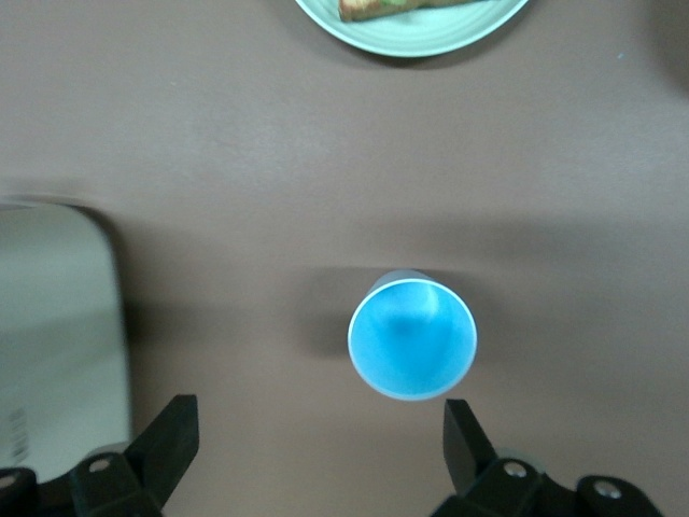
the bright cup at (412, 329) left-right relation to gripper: right
